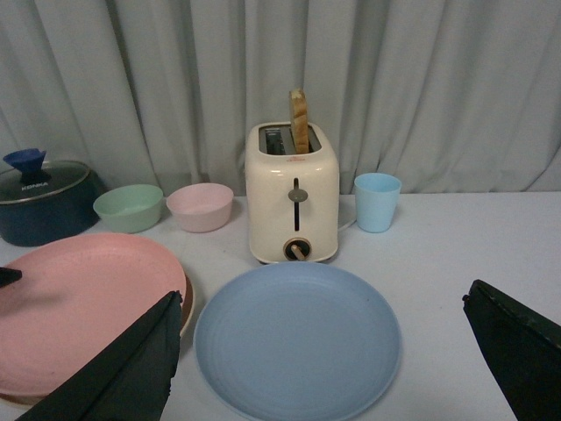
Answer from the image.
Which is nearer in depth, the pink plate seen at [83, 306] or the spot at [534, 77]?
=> The pink plate seen at [83, 306] is closer.
